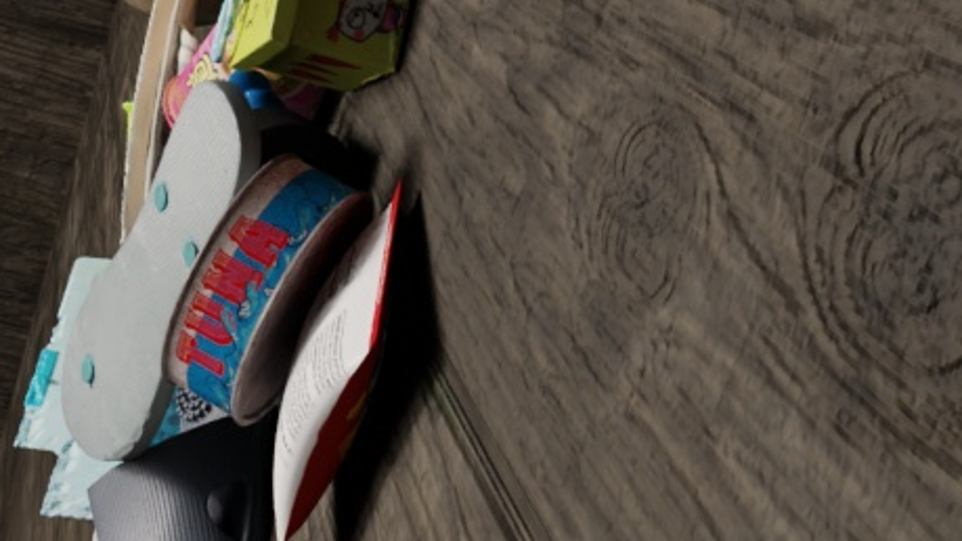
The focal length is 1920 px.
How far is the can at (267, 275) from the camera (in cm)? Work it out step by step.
Opposite edges: (321, 169), (203, 402)
True size ≈ 12.9 cm
Size in pixels = √((321 - 203)² + (402 - 169)²) = 261 px
Distance = focal length × true size / size in pixels = 1920 × 12.9 / 261 = 94.9 cm
